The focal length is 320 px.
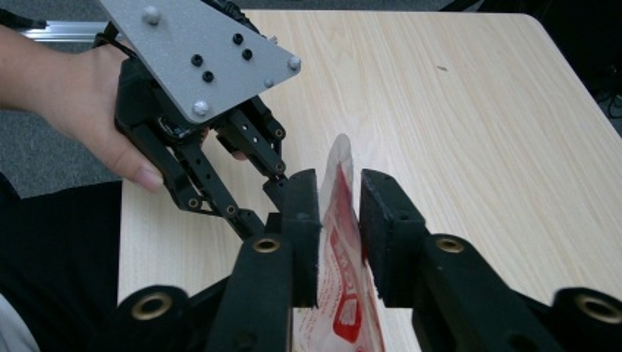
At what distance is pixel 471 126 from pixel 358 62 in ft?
0.520

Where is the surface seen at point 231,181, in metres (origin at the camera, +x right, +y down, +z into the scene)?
(-0.075, 0.005, 0.303)

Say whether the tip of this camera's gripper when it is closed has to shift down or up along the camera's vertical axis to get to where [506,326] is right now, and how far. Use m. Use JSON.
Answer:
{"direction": "down", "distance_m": 0.016}

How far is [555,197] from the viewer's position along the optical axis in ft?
1.176

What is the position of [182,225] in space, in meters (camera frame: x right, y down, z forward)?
(-0.112, 0.043, 0.278)

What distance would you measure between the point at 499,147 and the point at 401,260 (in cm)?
36.7

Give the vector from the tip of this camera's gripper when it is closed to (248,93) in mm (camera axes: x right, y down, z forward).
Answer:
(-35, -42, 25)

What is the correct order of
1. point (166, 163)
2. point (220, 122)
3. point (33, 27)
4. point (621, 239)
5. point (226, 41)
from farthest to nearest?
point (33, 27) > point (621, 239) > point (220, 122) > point (166, 163) > point (226, 41)

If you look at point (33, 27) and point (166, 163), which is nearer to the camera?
point (166, 163)

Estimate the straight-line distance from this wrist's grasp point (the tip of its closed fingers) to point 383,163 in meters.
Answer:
0.238

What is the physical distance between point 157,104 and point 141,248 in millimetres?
153

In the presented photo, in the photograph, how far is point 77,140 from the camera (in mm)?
187

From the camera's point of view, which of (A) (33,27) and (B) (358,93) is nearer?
(B) (358,93)

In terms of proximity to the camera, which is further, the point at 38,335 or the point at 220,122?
the point at 38,335

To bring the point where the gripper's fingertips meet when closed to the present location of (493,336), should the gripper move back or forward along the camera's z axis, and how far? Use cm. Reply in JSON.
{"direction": "back", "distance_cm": 6.6}

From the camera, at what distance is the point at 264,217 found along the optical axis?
0.962 feet

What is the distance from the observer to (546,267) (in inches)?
12.50

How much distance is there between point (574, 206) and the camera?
0.357 metres

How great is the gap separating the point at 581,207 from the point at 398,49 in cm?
28.7

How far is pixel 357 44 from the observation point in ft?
1.354

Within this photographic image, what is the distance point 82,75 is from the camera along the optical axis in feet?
0.610

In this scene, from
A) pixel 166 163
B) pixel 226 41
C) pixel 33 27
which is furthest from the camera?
pixel 33 27

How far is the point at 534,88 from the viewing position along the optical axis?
0.434 meters

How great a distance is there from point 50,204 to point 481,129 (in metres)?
0.496

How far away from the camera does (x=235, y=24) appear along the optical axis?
0.428ft

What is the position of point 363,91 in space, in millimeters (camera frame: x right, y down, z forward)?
(63, -100, 379)
